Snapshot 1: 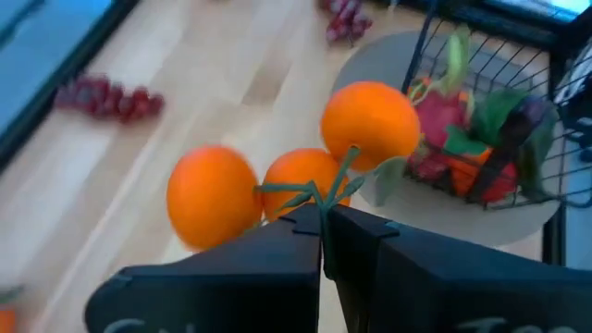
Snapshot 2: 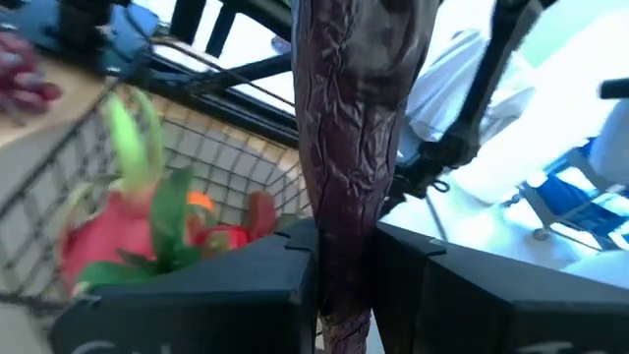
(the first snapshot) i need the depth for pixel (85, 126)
about 41.4 centimetres
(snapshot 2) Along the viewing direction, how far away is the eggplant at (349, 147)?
about 8.3 centimetres
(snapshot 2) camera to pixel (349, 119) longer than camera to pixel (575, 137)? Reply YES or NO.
NO
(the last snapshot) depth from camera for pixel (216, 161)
about 44.1 centimetres
